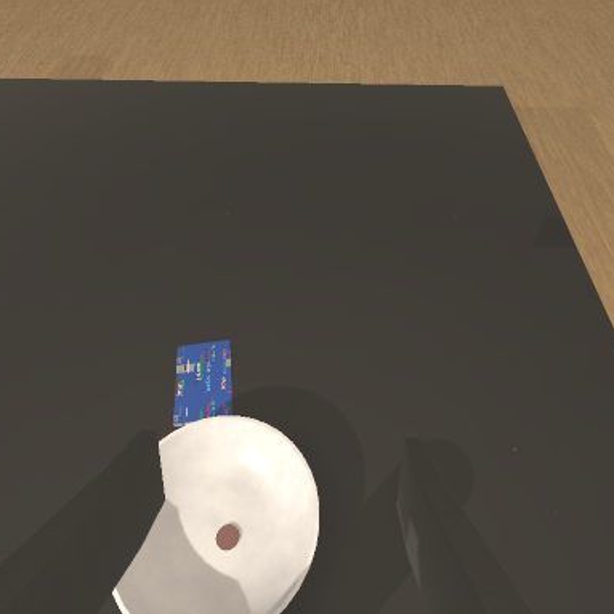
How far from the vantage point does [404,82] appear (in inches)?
97.37

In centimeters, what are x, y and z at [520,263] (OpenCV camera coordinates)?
(26.1, -5.2, 46.8)

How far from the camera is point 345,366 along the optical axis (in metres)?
0.399

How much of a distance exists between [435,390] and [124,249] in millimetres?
400

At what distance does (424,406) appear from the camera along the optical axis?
372mm

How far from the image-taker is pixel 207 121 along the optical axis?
0.656 m

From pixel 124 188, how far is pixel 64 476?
1.249 ft

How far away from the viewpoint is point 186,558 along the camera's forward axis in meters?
0.307

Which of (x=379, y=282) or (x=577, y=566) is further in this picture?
(x=379, y=282)

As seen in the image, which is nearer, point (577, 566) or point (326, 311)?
point (577, 566)

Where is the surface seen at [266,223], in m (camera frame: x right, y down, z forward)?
(-0.050, -0.108, 0.519)

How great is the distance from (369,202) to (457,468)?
13.78 inches

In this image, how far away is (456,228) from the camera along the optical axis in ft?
1.655

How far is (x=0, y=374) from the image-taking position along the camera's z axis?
40.9 cm

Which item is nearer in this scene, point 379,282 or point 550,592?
point 550,592

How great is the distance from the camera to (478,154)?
590 millimetres

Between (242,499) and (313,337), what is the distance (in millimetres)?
168

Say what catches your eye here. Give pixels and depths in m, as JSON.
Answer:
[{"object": "coin", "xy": [228, 537], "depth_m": 0.312}, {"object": "card", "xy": [202, 382], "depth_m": 0.395}, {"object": "bowl", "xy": [185, 552], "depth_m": 0.309}]
